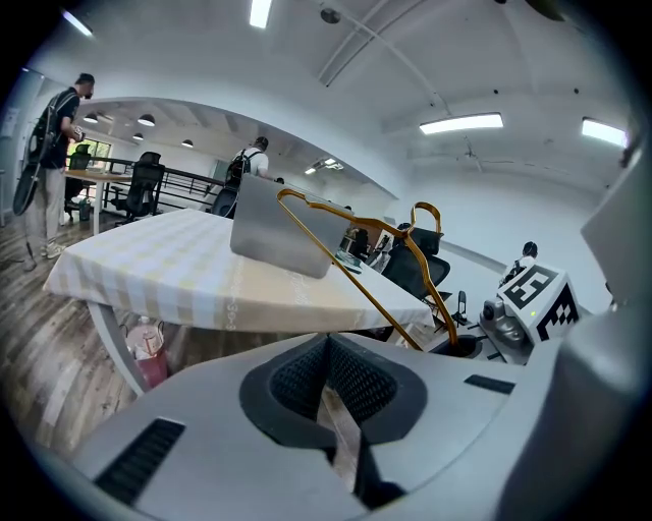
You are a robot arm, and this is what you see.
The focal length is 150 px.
### How do the surface at (287, 170) and the surface at (401, 218) compare, which is closer to the camera? Use a full sentence.
Looking at the surface at (287, 170) and the surface at (401, 218), the camera sits closer to the surface at (401, 218).

### Would you say the surface at (444, 214) sits under 6000 millimeters away from the camera? (yes/no)
yes

### Next, the distance between the surface at (203, 217) and the surface at (401, 218). I need it in mm. Use a full sentence.
The surface at (203, 217) and the surface at (401, 218) are 4302 millimeters apart.

### the surface at (416, 301) or the surface at (208, 244) nearer to camera
Use a full sentence.
Comparing the surface at (416, 301) with the surface at (208, 244), the nearer to the camera is the surface at (208, 244).

### Would you say the surface at (402, 303) lies more than 320 millimeters from where the camera is? (yes/no)
yes

